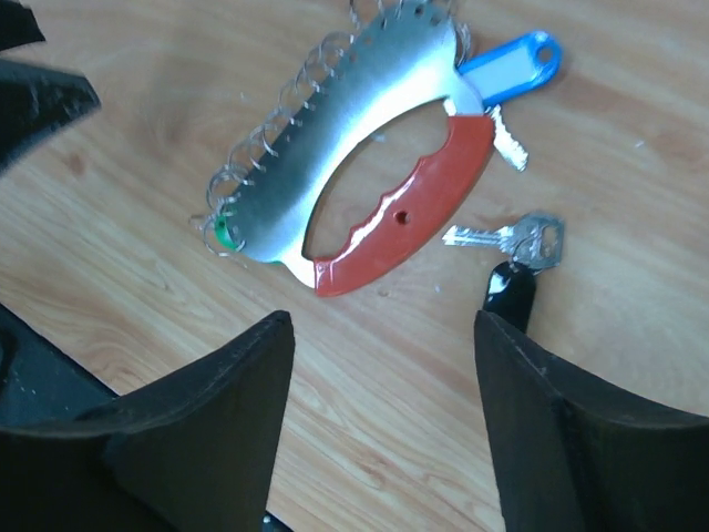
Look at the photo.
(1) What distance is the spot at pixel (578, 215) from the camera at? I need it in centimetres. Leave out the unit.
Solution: 20.0
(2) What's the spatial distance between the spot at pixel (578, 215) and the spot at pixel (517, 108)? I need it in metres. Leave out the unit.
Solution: 0.054
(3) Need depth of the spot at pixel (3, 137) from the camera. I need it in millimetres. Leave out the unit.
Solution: 164
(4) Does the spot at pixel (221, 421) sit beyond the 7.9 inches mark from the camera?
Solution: no
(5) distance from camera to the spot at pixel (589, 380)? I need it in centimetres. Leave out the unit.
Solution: 8.6
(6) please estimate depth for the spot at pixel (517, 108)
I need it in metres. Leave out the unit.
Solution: 0.205
